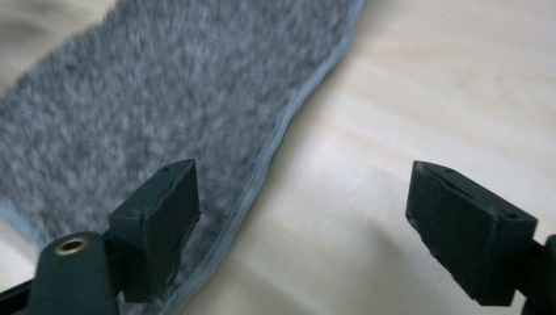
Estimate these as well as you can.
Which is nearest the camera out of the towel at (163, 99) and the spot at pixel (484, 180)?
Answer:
the spot at pixel (484, 180)
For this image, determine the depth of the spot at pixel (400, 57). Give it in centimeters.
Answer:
15.6 cm
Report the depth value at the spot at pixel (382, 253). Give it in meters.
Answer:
0.105 m
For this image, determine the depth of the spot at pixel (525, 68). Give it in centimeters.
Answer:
14.7 cm
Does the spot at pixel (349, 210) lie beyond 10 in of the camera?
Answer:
no
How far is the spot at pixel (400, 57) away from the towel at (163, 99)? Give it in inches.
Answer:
5.0 in
